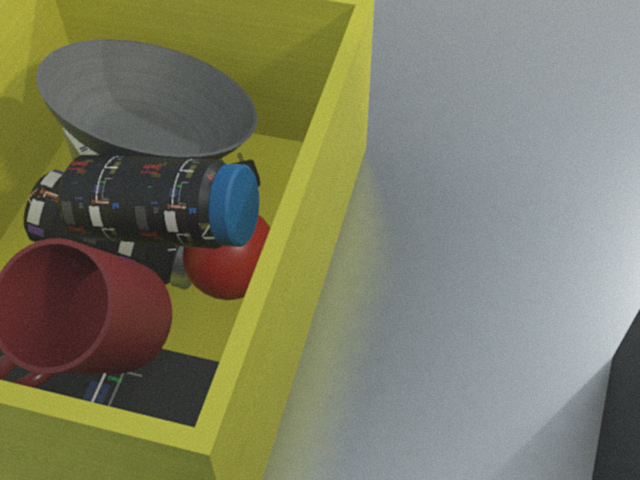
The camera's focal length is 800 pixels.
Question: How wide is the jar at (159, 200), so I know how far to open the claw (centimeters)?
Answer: The breadth of the jar at (159, 200) is about 5.9 cm.

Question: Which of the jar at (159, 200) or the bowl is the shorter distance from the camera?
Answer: Of the jar at (159, 200) and the bowl, the shallower in depth is the jar.

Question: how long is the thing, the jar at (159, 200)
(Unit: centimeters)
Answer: The object referred to as the jar at (159, 200) is roughly 13.9 cm long.

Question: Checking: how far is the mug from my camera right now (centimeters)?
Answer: The estimated depth of the mug from the camera is 52.9 cm.

